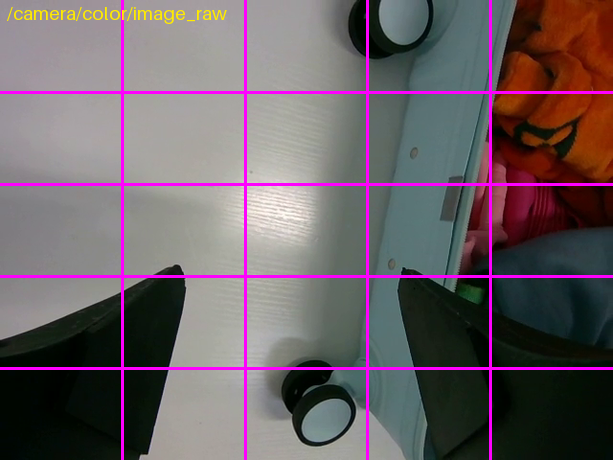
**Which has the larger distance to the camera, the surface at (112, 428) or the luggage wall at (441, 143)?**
The luggage wall at (441, 143).

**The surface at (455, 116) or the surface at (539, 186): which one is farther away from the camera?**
The surface at (539, 186).

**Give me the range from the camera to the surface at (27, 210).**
256 mm.

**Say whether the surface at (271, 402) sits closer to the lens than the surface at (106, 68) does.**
No.

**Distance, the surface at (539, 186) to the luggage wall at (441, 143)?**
139 mm.

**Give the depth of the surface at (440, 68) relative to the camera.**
297 mm.

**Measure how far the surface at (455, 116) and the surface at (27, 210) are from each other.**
307 mm.

